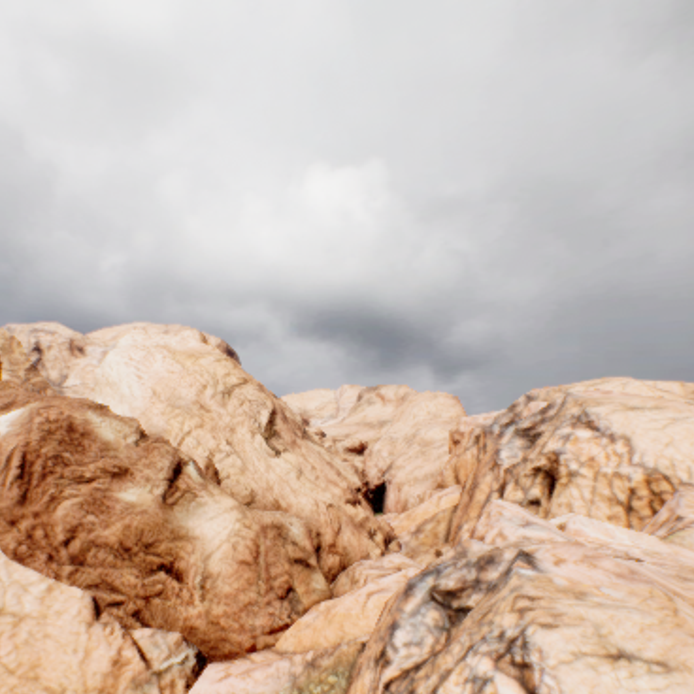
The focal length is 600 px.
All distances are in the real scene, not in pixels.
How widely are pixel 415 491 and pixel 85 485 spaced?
43990mm

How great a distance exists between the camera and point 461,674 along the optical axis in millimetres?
11828

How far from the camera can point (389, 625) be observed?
15.5 m

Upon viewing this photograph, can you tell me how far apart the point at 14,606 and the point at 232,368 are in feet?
64.1

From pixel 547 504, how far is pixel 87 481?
981 inches

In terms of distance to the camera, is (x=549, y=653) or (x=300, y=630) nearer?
(x=549, y=653)

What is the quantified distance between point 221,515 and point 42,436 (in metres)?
8.85

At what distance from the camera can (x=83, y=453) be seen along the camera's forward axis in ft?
86.7

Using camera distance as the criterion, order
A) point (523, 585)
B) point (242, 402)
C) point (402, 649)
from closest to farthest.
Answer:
1. point (523, 585)
2. point (402, 649)
3. point (242, 402)

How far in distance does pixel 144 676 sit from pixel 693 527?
22843 mm

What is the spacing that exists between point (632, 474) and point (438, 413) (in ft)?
154

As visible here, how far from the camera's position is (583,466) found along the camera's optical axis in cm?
3367

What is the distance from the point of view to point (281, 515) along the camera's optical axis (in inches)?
1202

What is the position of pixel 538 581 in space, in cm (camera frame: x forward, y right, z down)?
(1325, 428, 533)

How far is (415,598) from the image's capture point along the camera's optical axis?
15.8m

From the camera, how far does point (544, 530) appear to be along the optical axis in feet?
61.2

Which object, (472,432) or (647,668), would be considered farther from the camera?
(472,432)

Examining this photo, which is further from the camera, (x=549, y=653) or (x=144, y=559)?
(x=144, y=559)

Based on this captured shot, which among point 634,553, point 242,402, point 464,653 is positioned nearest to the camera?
point 464,653

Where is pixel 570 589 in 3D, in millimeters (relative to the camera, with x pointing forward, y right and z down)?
(12971, 4879, 5373)

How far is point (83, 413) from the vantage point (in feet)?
89.3

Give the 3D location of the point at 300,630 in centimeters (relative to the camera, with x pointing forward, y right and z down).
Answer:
(2665, -216, 1344)

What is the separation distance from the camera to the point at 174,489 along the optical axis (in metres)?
27.5
